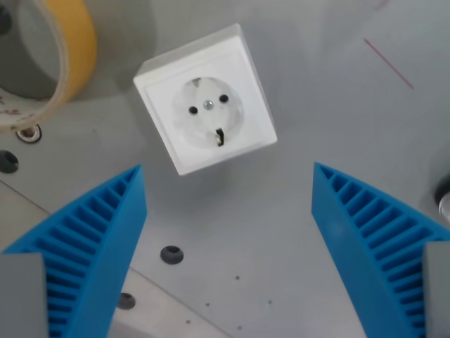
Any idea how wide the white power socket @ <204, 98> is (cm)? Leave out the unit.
6.1
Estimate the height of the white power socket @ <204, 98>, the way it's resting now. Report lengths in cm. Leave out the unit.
5.0
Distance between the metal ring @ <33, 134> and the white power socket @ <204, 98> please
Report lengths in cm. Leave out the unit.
12.8
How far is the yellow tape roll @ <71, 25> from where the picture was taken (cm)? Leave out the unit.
22.6
